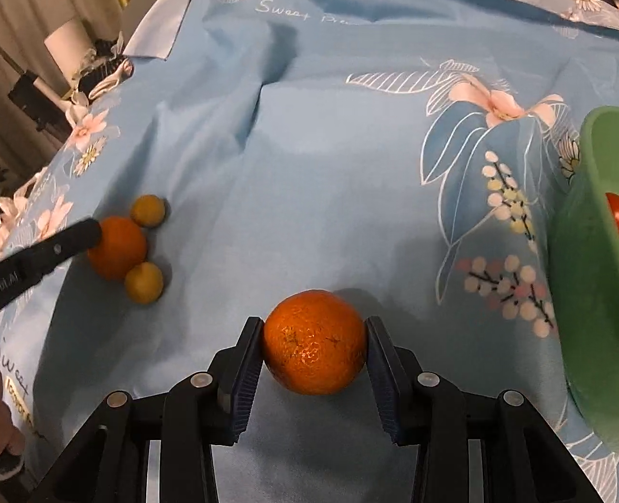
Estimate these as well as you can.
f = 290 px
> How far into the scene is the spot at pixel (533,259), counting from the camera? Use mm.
99 mm
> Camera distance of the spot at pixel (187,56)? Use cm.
40.3 cm
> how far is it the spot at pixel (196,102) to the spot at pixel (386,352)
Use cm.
26.3 cm
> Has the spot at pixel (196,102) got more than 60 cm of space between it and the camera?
No
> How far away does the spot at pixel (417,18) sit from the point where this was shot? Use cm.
33.6 cm
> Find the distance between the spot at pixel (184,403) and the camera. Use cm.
6.6 cm
